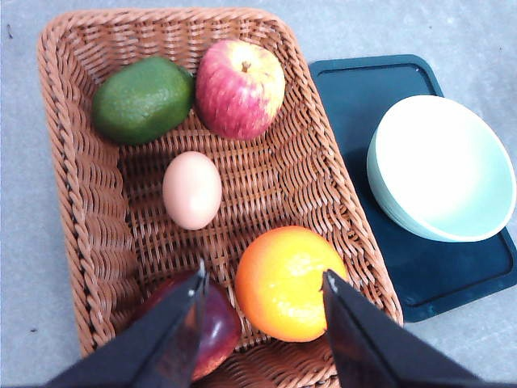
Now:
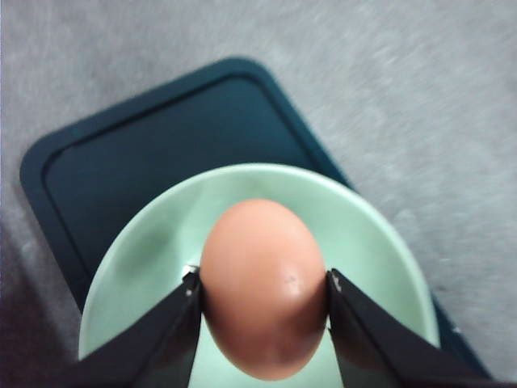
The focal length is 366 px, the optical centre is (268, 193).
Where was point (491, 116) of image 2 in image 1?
out of view
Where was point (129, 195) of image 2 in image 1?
[354, 106]
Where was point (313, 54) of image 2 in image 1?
[450, 69]
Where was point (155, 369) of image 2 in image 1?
on the gripper
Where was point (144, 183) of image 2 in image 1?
[361, 103]
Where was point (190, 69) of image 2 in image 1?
[387, 54]
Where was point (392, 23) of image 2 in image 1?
[492, 68]
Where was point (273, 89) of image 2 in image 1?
[431, 79]
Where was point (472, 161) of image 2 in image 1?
out of view
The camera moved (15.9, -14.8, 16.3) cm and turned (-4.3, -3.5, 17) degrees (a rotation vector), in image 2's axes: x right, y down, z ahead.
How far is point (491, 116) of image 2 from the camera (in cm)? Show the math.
Same point in image 1: out of view, so can't triangulate
Estimated depth ~ 26.1 cm
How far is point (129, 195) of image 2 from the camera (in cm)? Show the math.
Same point in image 1: (354, 106)
Lens distortion: small
Without the rotation = (354, 106) rotated by (4.3, 3.5, -17) degrees = (345, 50)
Disparity in x = 345 - 129 = 216 px
Pixels from centre = 345 - 268 = 77 px
Depth = (focal length * move right - pixels from centre * move ahead) / disparity = (366 * 15.9 - 77 * 16.3) / 216 = (5819.4 - 1255.1) / 216 = 4564.3 / 216 = 21.1 cm
